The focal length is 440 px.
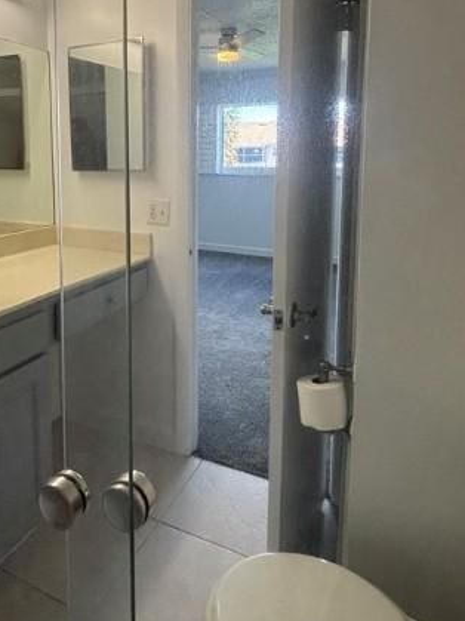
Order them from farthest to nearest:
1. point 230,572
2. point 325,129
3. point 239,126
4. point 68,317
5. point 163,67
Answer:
1. point 239,126
2. point 163,67
3. point 325,129
4. point 230,572
5. point 68,317

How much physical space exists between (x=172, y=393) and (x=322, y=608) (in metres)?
1.11

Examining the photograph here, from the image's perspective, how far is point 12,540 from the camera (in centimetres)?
155

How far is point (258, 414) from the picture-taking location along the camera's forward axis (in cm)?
238

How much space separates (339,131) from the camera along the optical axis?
1.40 meters

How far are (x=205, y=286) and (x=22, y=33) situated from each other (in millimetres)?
1578

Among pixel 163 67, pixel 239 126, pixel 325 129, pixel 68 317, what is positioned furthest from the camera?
pixel 239 126

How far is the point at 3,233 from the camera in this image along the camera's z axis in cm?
173

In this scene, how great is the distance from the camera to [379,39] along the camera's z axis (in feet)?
2.83

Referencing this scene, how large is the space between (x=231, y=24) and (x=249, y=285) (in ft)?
6.03

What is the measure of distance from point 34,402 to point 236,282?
192 centimetres

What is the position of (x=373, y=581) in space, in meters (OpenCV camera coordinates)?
(0.31, 0.59, 1.24)

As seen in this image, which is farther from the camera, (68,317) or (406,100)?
(406,100)

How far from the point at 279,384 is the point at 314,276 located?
1.25 ft

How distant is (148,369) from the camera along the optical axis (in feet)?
5.58

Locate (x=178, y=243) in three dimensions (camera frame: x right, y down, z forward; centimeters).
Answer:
(-23, -29, 182)

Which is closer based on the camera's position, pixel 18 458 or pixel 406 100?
pixel 406 100

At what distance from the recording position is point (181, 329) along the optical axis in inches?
76.3

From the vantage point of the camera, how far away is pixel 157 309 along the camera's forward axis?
1922mm

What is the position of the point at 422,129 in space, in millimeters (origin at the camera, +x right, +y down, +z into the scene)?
(385, -375, 891)

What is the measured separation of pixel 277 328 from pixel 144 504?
0.65 metres

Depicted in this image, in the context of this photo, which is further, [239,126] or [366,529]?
[239,126]

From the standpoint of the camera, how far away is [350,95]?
135 centimetres
